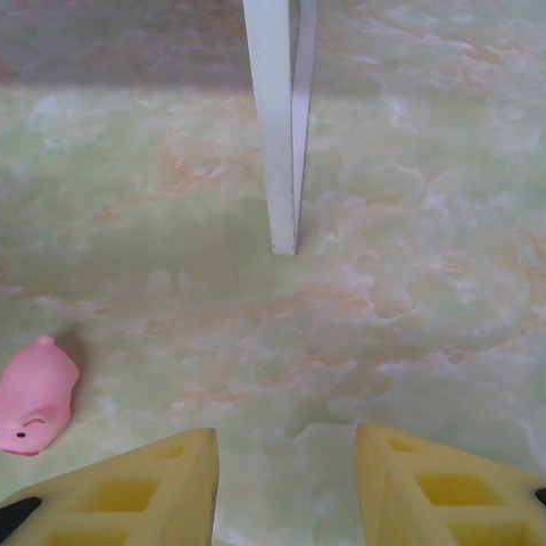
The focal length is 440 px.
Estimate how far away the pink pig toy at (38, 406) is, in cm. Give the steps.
Real size ≈ 3.5 cm
Edges: (4, 372), (61, 430)
Size in pixels = √((61 − 4)² + (430 − 372)²) = 81 px
Depth = focal length × real size ÷ size in pixels = 440 × 3.5 ÷ 81 = 19.0 cm
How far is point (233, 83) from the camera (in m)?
0.301
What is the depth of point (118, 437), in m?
0.197
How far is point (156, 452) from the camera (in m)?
0.077
